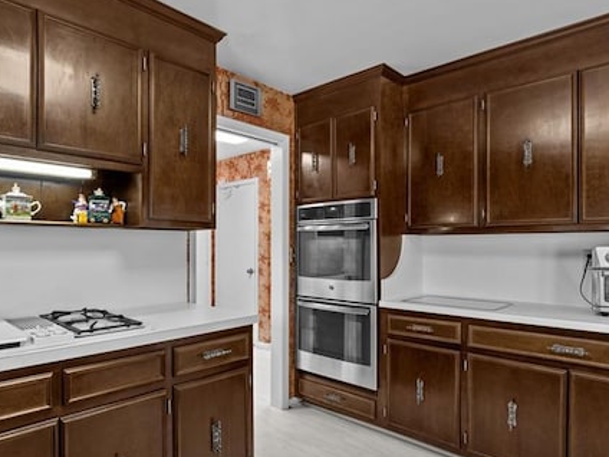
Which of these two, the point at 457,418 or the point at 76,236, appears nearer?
the point at 76,236

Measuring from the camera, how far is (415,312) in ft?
9.92

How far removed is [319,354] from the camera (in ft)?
11.3

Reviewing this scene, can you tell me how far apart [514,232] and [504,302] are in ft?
1.79

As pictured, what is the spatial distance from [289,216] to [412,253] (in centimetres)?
103

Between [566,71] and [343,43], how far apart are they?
1.29 m

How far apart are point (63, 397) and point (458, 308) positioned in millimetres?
2330

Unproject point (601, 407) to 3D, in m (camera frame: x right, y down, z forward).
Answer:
(1.47, 0.91, 2.38)

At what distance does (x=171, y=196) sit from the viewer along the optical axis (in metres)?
2.23

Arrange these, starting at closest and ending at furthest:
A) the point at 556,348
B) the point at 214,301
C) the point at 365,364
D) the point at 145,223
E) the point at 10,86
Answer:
the point at 10,86 < the point at 145,223 < the point at 556,348 < the point at 365,364 < the point at 214,301

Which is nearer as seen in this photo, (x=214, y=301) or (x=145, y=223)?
(x=145, y=223)

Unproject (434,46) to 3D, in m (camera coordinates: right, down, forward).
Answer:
(0.79, -1.14, 2.95)

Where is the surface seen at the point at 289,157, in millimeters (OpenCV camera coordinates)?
(-145, -586, 3661)

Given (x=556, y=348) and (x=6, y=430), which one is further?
(x=556, y=348)

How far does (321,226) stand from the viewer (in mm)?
3473

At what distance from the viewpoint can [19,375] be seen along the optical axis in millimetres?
1360

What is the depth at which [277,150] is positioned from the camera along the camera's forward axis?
364 centimetres

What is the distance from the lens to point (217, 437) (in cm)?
204

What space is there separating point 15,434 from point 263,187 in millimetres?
4511

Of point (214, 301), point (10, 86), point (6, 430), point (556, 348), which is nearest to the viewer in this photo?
point (6, 430)

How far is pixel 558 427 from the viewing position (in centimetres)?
249

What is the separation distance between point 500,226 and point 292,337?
1.75 meters

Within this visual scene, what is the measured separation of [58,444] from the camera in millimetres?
1450
